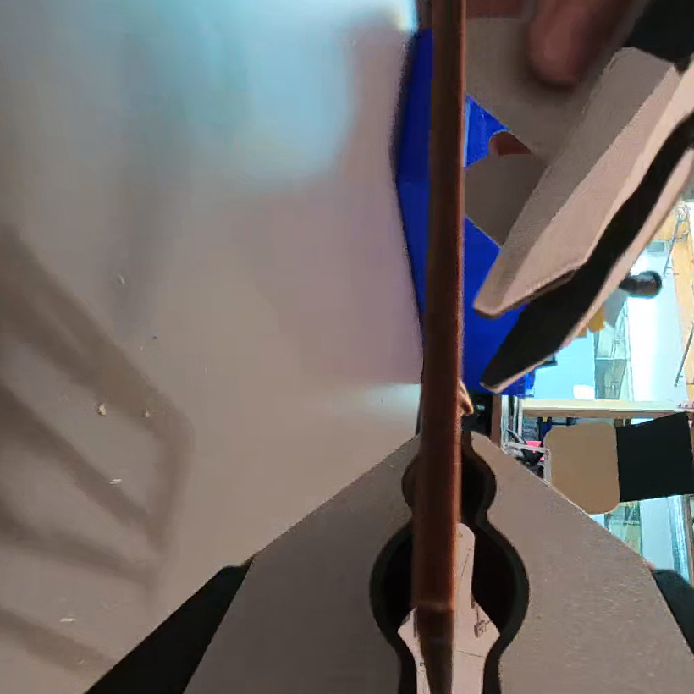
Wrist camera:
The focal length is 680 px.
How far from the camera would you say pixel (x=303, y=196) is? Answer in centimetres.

Close to 33.5 centimetres.

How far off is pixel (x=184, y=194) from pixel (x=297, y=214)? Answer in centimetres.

Around 10.4 centimetres, point to point.

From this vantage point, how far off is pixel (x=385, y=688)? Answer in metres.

About 0.070 metres from the camera.

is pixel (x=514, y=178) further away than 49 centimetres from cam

No.

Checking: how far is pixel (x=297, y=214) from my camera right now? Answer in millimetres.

Depth: 326 millimetres.

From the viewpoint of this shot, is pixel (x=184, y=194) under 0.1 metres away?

No.

